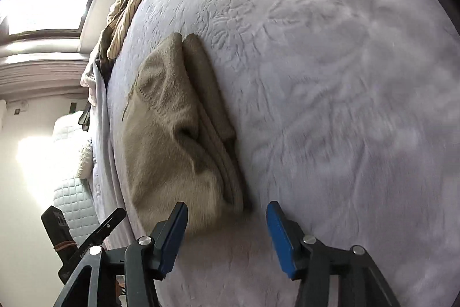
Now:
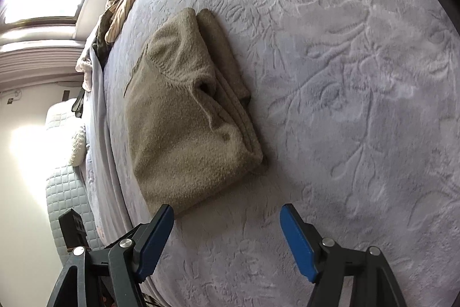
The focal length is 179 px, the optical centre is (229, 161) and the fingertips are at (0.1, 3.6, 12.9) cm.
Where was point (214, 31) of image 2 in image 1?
[199, 61]
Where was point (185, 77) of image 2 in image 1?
[167, 118]
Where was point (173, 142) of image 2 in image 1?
[164, 179]
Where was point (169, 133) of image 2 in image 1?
[160, 170]
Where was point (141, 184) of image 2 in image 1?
[139, 214]
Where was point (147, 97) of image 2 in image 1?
[138, 131]
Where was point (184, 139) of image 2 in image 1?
[173, 178]
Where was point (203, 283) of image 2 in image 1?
[199, 304]
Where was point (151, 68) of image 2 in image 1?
[141, 101]
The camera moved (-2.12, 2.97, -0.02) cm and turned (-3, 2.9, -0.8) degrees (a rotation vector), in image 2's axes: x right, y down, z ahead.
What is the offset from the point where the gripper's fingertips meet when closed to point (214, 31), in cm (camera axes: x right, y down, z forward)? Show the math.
Same point in image 1: (199, 61)
Lens distortion: noticeable, but triangulation still works here
With the camera's turn undone = (199, 61) rotated by (3, -2.9, 0.8) degrees = (190, 47)
Shift in x = 190 - 214 = -24 px
Pixels from centre = 190 - 229 = -39 px
Depth = (focal length × move right - pixels from centre × move ahead) / shift = (179 × (-2.12) - (-39) × (-0.02)) / (-24) = (-379.48 - 0.78) / (-24) = -380.26 / (-24) = 15.8 cm
Right of the camera ≈ -1.7 cm
Down from the camera ≈ -14.4 cm
Offset = (right, down, depth) - fingertips = (-1.7, -14.4, 15.8) - (0.1, 3.6, 12.9) = (-1.8, -18.0, 2.9) cm
Would the fingertips close on that exact spot? no
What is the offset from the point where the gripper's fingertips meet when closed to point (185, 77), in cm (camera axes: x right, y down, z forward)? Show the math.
Same point in image 1: (167, 118)
Lens distortion: too large to triangulate
Estimated depth ≈ 15.9 cm
Right of the camera ≈ -4.4 cm
Down from the camera ≈ -8.4 cm
Offset = (right, down, depth) - fingertips = (-4.4, -8.4, 15.9) - (0.1, 3.6, 12.9) = (-4.5, -12.0, 3.0) cm
Would the fingertips close on that exact spot? no
